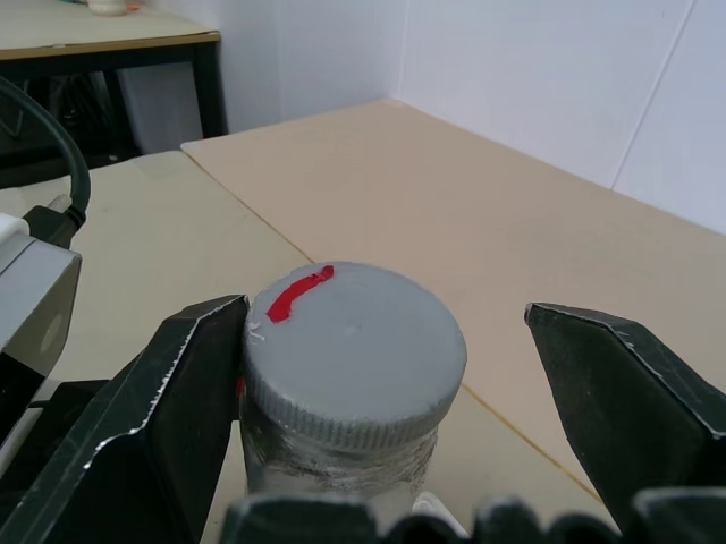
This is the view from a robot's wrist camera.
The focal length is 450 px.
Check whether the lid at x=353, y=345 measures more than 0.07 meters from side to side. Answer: no
